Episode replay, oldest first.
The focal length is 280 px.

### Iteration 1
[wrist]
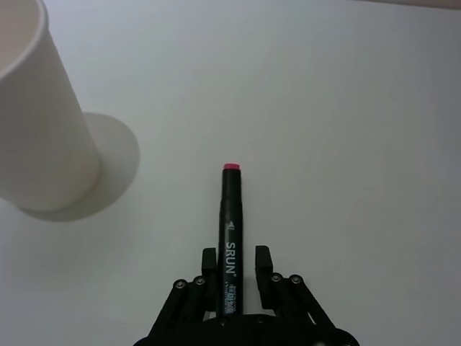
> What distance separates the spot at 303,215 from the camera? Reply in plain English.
The distance from the camera to the spot at 303,215 comes out to 222 millimetres.

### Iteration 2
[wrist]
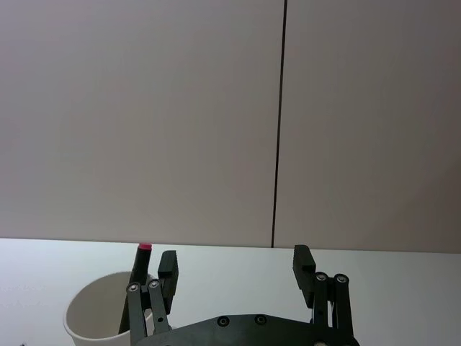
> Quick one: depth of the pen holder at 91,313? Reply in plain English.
The camera sees the pen holder at 91,313 at a depth of 291 millimetres.
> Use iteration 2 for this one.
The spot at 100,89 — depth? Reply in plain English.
Seen from the camera, the spot at 100,89 lies at a depth of 469 millimetres.

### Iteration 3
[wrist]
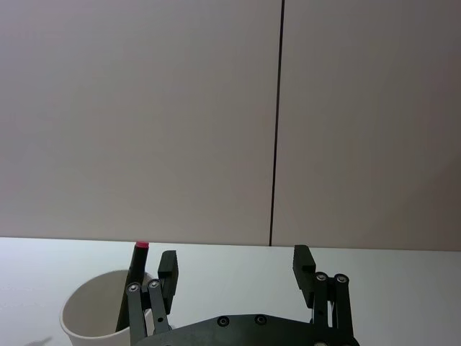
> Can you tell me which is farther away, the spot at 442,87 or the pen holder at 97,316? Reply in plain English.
Of the spot at 442,87 and the pen holder at 97,316, the more remote from the camera is the spot at 442,87.

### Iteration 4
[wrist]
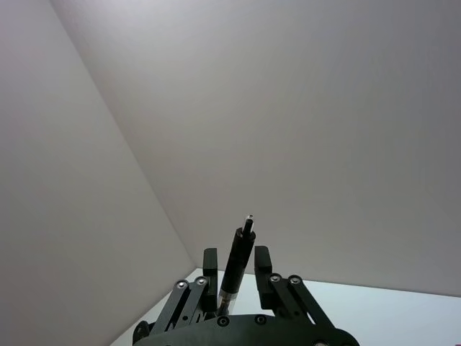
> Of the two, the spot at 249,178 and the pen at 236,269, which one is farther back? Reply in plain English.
Seen from the camera, of the spot at 249,178 and the pen at 236,269 the further one is the spot at 249,178.
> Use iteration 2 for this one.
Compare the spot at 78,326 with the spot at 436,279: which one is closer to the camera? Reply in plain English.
For the spot at 78,326 versus the spot at 436,279, closer to the camera is the spot at 78,326.
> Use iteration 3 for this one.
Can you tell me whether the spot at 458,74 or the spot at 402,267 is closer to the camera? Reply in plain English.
Comparing the spot at 458,74 with the spot at 402,267, the nearer to the camera is the spot at 458,74.
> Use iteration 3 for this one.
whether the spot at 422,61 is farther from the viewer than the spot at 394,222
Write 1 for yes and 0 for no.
0
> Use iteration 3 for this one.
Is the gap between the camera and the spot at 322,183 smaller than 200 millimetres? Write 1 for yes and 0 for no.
0
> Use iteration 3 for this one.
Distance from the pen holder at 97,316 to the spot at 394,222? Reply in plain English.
From the spot at 394,222 to the pen holder at 97,316 it is 485 millimetres.
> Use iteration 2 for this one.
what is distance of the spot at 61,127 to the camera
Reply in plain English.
Measured from the camera, the spot at 61,127 is 498 millimetres away.
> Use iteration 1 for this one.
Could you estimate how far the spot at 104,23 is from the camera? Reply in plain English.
The scene depth at the spot at 104,23 is 308 millimetres.
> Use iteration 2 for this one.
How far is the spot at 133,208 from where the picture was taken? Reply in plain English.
The spot at 133,208 lies at roughly 541 millimetres from the camera.
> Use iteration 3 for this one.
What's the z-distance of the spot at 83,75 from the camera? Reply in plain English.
From where the picture was taken, the spot at 83,75 is about 463 millimetres away.
